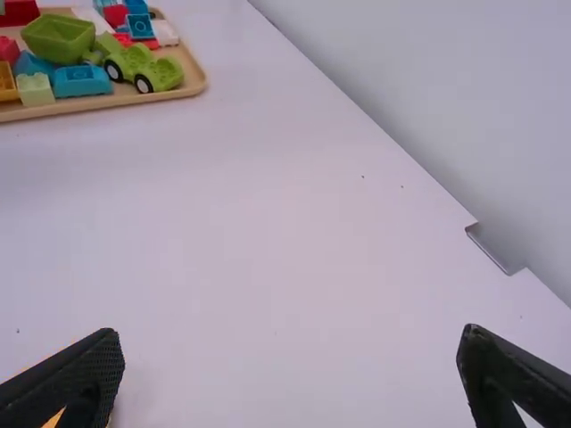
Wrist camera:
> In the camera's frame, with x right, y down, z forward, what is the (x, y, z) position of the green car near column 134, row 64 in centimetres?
(-19.3, -19.5, 44.1)
